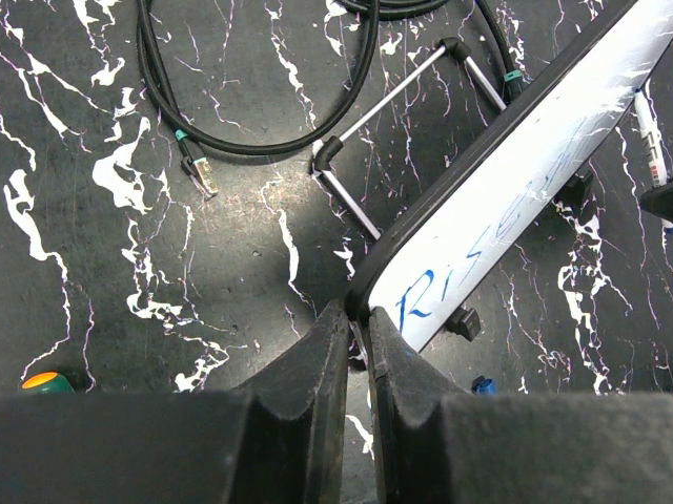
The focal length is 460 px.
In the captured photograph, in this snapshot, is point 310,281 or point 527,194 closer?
point 527,194

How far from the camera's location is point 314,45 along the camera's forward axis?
1.035ft

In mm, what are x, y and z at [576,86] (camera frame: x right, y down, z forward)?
(86, -59, 156)

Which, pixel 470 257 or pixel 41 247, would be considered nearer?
pixel 470 257

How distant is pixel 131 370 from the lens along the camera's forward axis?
0.281 metres

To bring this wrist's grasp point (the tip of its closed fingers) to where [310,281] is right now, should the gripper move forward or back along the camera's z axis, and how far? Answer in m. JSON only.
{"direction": "forward", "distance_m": 0.163}

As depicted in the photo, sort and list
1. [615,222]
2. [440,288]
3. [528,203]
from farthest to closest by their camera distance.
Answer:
[615,222]
[528,203]
[440,288]

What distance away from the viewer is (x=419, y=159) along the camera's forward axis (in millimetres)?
337

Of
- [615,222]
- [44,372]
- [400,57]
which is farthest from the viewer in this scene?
[615,222]

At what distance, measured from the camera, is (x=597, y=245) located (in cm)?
38.5

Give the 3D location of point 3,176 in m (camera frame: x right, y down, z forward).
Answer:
(-0.186, -0.042, 0.264)

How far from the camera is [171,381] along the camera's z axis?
28.7 centimetres

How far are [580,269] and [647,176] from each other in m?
0.118

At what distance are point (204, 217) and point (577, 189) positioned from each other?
0.925ft

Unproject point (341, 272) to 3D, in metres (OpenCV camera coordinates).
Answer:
(0.004, 0.014, 0.319)

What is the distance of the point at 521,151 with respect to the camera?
0.156 metres

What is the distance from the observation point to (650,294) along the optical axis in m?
0.402

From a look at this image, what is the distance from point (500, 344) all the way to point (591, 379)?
0.337 feet

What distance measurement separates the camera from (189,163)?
0.288 m

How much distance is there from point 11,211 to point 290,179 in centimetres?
16.1

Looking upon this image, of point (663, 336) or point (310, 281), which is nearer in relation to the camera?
point (310, 281)

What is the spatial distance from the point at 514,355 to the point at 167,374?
0.259 meters

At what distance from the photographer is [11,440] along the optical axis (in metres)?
0.033

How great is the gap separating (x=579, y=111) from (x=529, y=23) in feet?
0.744

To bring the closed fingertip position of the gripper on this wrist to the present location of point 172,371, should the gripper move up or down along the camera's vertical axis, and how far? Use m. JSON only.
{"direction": "down", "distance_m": 0.055}

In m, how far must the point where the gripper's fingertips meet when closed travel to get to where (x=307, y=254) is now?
0.166

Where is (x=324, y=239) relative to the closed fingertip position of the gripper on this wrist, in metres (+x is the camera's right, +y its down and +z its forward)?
(-0.015, -0.027, 0.166)
